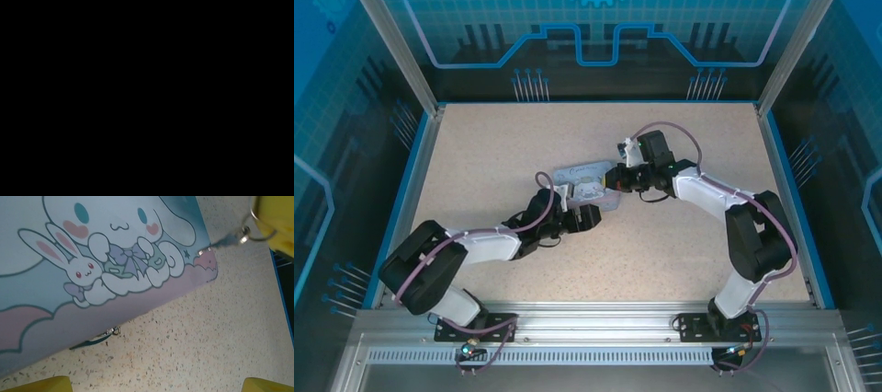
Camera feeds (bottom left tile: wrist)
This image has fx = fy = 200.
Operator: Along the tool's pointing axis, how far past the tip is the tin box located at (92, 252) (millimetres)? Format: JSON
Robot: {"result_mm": 13}
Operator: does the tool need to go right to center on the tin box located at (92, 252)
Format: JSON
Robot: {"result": false}
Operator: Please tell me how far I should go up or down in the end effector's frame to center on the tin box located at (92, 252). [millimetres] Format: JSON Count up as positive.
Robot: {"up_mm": 59}
